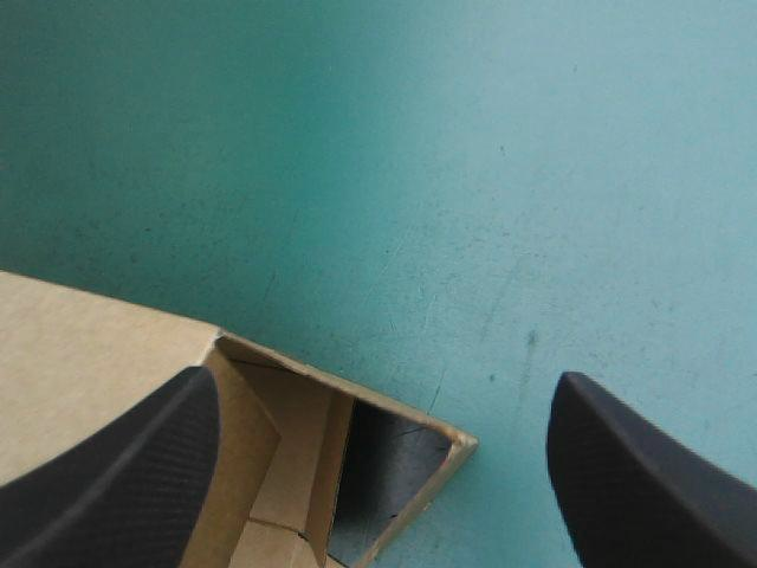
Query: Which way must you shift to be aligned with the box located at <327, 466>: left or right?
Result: Left.
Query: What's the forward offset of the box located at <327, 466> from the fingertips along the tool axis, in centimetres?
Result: 21.3 cm.
